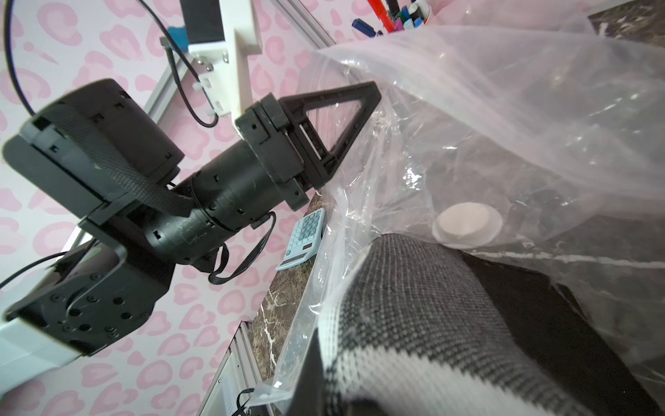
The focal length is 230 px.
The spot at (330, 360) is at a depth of 65 millimeters.
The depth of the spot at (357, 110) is 184 millimeters.
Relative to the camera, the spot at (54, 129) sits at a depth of 124 millimeters.
